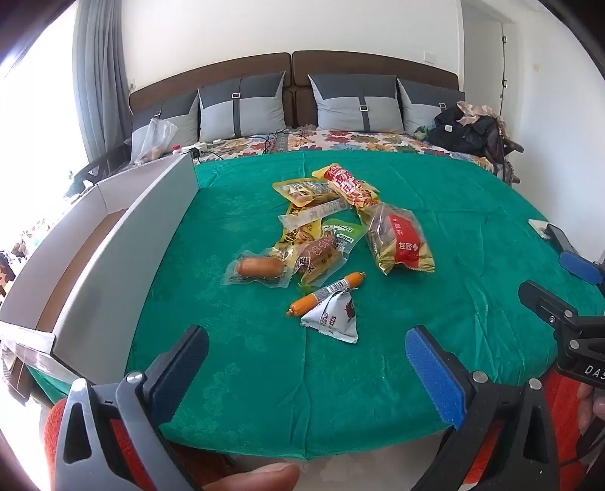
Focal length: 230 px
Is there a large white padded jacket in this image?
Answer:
no
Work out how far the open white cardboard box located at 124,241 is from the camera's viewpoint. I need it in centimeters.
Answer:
22 cm
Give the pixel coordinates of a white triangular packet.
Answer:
334,317
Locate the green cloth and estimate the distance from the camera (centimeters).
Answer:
264,377, 19 cm
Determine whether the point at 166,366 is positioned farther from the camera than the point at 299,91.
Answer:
no
